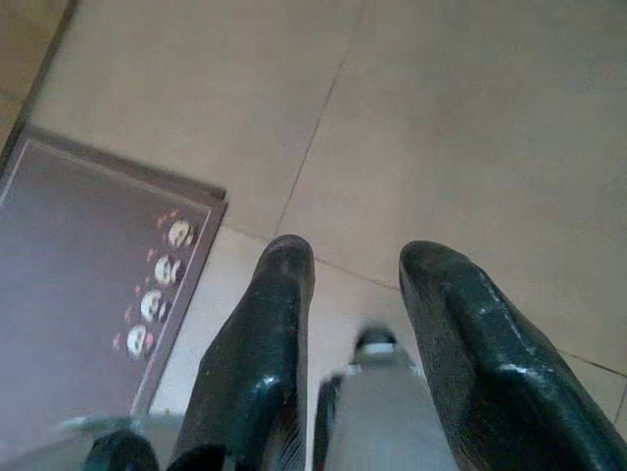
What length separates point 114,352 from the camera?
0.68 meters

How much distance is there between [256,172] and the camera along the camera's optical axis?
685 millimetres

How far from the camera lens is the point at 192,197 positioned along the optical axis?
2.284 feet

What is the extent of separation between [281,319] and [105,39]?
965 millimetres

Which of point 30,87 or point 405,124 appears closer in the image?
point 405,124

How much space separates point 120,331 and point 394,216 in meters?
0.51

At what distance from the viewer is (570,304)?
22.92 inches

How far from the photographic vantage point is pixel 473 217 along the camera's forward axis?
0.62m

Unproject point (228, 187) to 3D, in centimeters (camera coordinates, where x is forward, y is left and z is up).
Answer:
(68.9, 14.7, 7.5)

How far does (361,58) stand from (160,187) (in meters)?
0.42

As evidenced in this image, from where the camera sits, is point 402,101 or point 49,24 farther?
point 49,24

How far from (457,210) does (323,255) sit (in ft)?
0.73

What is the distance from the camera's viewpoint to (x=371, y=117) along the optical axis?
2.173ft

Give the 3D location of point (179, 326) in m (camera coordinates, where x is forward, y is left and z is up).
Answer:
(0.672, 0.227, -0.161)

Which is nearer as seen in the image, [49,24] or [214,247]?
[214,247]

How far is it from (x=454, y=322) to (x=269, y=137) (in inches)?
25.79

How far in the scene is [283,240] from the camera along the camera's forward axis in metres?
0.10

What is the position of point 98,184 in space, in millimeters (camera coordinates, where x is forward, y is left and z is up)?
(737, 401, 86)

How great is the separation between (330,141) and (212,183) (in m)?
0.22

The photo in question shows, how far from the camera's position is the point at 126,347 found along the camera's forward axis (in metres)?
0.68

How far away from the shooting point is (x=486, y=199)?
616 millimetres
